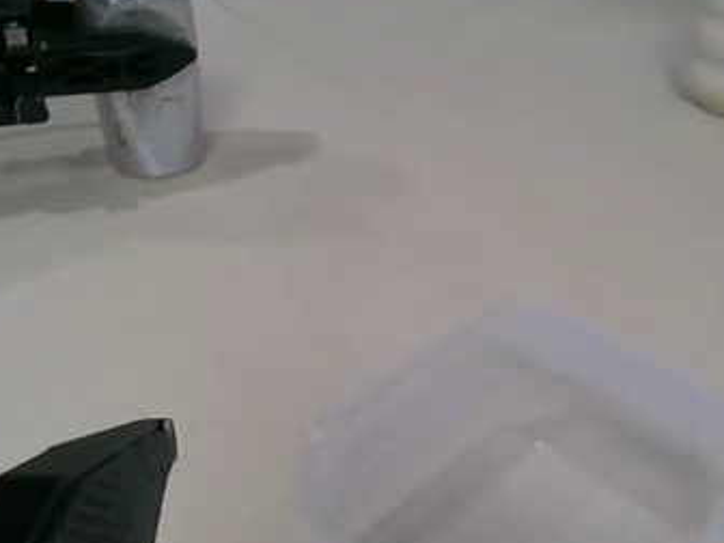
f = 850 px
(1) The box at pixel (531, 507) is how far from the point at (421, 423), in mm? Format: JSON
Solution: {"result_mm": 53}
(2) How far is the box at pixel (531, 507) from me, looking through this camera, in mm? Format: JSON
Solution: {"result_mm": 274}
(3) The point at (535, 457) is how far from the camera, in mm? Format: JSON
Solution: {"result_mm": 293}
